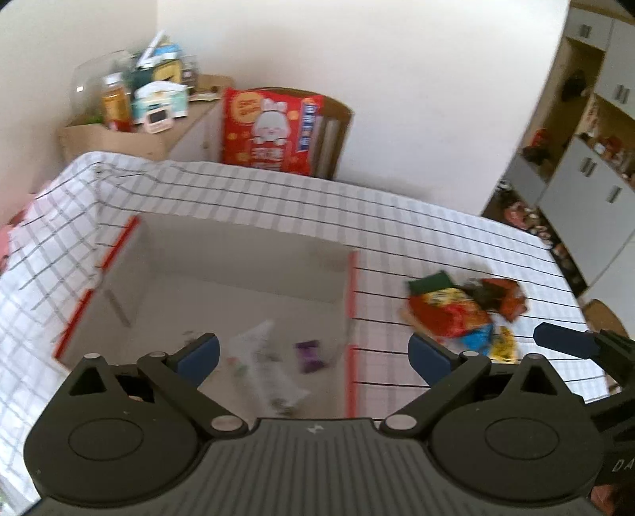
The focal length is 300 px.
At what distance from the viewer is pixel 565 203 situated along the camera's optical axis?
1.76m

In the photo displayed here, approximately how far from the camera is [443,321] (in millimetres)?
356

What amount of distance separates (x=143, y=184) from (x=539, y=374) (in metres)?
0.63

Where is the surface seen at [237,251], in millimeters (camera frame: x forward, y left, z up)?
(352, 92, 16)

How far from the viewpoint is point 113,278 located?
278 millimetres

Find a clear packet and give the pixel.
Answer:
(262, 357)

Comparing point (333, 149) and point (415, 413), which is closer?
point (415, 413)

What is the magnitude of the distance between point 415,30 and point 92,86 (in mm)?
1039

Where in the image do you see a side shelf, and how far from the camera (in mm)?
[131, 135], 528 mm

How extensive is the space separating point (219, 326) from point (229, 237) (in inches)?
4.39

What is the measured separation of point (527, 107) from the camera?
0.91m

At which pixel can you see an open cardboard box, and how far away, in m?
(246,254), 0.354 m

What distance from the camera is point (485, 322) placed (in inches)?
14.54

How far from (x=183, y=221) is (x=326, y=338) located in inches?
8.96

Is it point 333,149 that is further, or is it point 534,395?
point 333,149

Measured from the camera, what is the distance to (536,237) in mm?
643

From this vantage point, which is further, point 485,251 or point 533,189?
point 533,189

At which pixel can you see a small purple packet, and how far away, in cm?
(309, 355), 34.6 cm

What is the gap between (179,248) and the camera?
1.162ft

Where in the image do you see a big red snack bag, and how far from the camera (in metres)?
[270, 131], 0.962 metres

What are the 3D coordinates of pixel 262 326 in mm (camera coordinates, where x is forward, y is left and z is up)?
(324, 57, -69)

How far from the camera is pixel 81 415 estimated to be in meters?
0.05
